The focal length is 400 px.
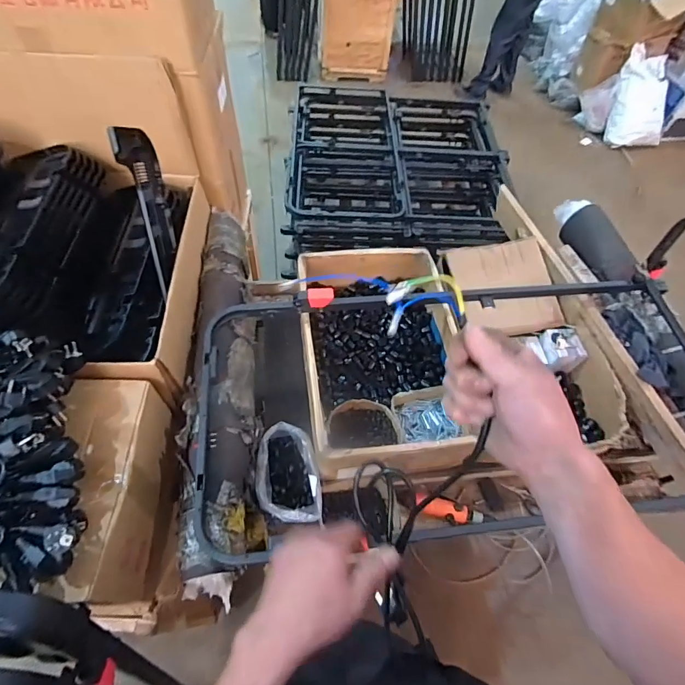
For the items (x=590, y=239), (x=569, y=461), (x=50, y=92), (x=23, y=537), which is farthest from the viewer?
(x=590, y=239)

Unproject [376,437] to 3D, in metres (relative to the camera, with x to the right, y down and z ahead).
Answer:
(0.075, 0.209, 0.883)

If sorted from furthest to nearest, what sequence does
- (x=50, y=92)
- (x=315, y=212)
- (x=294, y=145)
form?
(x=294, y=145) > (x=315, y=212) > (x=50, y=92)

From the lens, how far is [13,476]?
0.58 metres

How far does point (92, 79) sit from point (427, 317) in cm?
88.7

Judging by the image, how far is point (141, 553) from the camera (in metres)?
0.69

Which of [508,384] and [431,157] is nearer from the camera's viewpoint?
[508,384]

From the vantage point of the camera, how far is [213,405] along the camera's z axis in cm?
75.1

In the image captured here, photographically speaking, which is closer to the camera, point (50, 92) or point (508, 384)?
point (508, 384)

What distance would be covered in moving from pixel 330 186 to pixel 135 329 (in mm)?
1487

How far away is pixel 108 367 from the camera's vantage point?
2.293 ft

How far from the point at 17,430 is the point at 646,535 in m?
0.75

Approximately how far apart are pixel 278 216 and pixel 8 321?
1756 mm

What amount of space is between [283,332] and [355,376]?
20.9 centimetres

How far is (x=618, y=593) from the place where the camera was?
34.0cm

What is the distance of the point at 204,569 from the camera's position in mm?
624

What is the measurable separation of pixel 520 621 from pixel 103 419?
1.24 m

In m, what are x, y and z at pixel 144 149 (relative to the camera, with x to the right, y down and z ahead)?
(-0.378, -0.368, 0.765)

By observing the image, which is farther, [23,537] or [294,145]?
[294,145]

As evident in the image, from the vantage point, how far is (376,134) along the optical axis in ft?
7.69

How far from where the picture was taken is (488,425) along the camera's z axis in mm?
365

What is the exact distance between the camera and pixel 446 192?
212.2 cm

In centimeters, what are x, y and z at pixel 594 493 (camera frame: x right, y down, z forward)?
(20.5, 12.3, 32.6)
